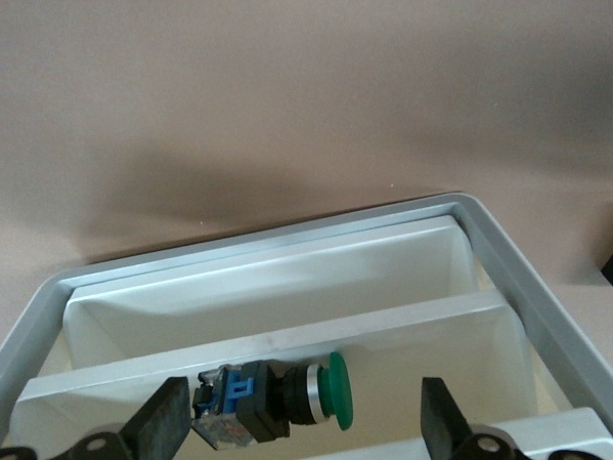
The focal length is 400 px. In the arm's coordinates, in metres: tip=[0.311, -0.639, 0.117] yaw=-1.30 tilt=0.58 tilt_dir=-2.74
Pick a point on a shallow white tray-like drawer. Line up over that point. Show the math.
Shallow white tray-like drawer: at (307, 307)
Going straight down, the gripper lands at: (297, 239)
Offset right in the image ≈ 0.003 m
Offset up in the image ≈ -0.053 m
Image right, in the arm's axes = (cos(yaw), sin(yaw)) = (cos(-1.30), sin(-1.30)) = (0.267, -0.964)
Image up, in the arm's axes = (-sin(yaw), cos(yaw)) = (0.964, 0.267)
Move = offset right × image right + offset up × image up = 0.003 × (0.267, -0.964) + (-0.053) × (0.964, 0.267) = (-0.050, -0.017) m
Target = tip + move = (0.311, -0.639) + (-0.050, -0.017) = (0.261, -0.656) m
Distance to move = √((-0.050)² + (-0.017)²) = 0.053 m
Lined up before moving (within 0.02 m)? 0.053 ≥ 0.02, so no
